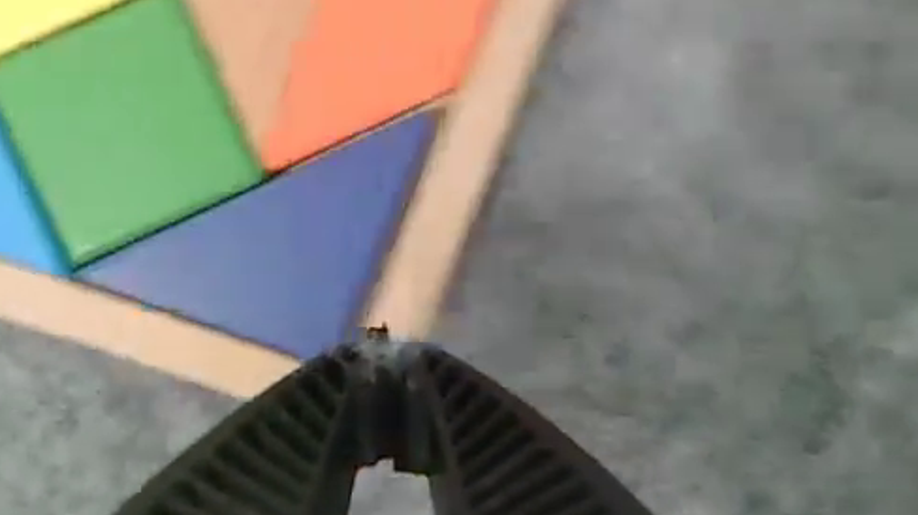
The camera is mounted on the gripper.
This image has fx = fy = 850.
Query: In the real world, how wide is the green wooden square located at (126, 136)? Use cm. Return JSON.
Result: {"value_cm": 3.5}
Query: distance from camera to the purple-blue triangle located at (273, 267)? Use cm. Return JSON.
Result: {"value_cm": 14.9}
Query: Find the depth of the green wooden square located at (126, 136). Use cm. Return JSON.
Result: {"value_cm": 14.3}
